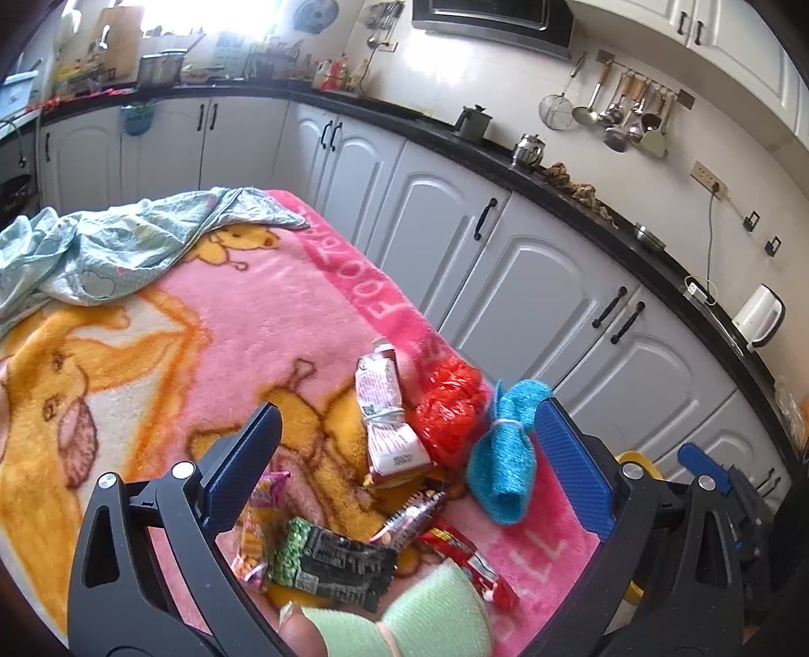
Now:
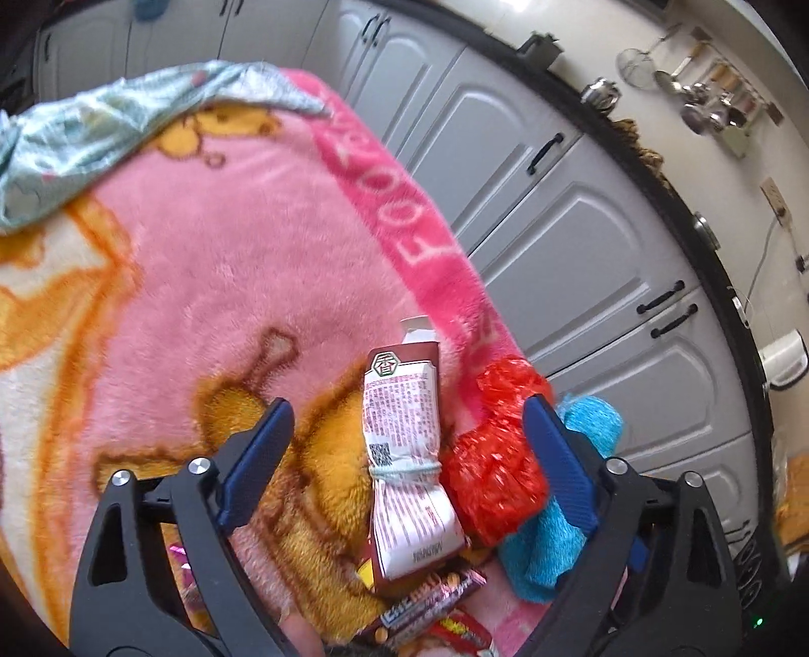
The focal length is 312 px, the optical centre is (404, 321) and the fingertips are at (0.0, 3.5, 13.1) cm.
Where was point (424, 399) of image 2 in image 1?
[389, 376]
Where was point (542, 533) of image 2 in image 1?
[493, 459]
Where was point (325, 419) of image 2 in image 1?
[336, 403]
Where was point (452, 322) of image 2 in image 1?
[407, 345]
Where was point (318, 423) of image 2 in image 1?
[332, 406]
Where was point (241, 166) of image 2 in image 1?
[259, 269]
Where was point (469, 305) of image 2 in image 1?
[418, 335]
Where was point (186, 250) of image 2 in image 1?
[238, 321]
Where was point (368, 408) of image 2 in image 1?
[359, 389]
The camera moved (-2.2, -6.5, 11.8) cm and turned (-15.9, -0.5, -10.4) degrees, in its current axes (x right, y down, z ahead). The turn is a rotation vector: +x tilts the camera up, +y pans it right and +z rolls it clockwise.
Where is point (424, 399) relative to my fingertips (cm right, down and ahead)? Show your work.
In image 1: (389, 376)
Lens distortion: small
With the camera's turn undone = (389, 376) rotated by (15.9, 0.5, 10.4) degrees = (390, 286)
Parallax in y = 286 − 399 = -113 px
Pixels from centre = 286 − 321 = -35 px
Depth = (focal length × move down − pixels from centre × move ahead) ÷ parallax = (312 × (-6.5) − (-35) × 11.8) ÷ (-113) = (-2028 − (-413)) ÷ (-113) = -1615 ÷ (-113) = 14.3 cm
Right of the camera = (x − centre x) × depth ÷ focal length = (424 − 404) × 14.3 ÷ 312 = 0.9 cm
Down from the camera = (y − centre y) × depth ÷ focal length = (399 − 321) × 14.3 ÷ 312 = 3.6 cm
From the fingertips = (right, down, depth) − fingertips = (0.9, 3.6, 14.3) − (0.0, 3.5, 13.1) = (0.9, 0.1, 1.2) cm
Between the fingers? maybe
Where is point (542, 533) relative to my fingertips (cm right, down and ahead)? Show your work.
In image 1: (493, 459)
Lens distortion: too large to triangulate
Depth by eye ≈ 13.8 cm
Right of the camera ≈ 8.1 cm
Down from the camera ≈ 12.4 cm
From the fingertips = (right, down, depth) − fingertips = (8.1, 12.4, 13.8) − (0.0, 3.5, 13.1) = (8.1, 8.9, 0.7) cm
Between the fingers? no
